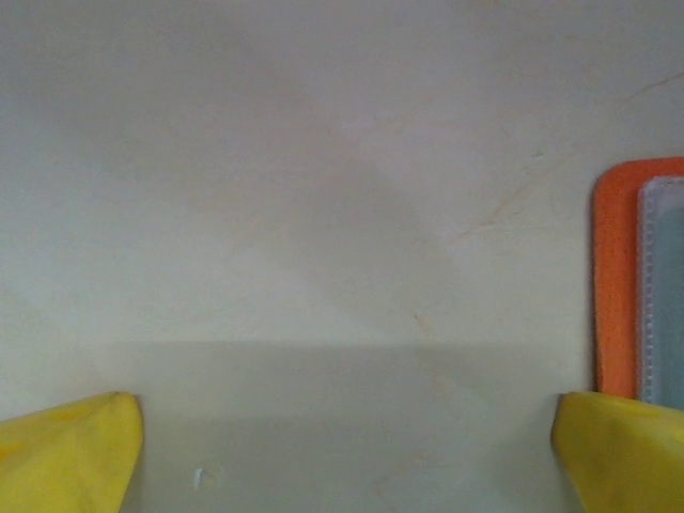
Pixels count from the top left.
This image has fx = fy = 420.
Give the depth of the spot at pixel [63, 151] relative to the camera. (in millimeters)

90 millimeters or so.

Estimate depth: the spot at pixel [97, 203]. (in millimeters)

Approximately 91 millimeters.

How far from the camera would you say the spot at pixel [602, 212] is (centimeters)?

Roughly 8.7 centimeters from the viewpoint.

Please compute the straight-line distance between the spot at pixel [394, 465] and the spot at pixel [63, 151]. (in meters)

About 0.100 meters.

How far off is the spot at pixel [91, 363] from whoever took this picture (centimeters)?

About 9.4 centimeters.

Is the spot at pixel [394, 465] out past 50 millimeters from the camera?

yes

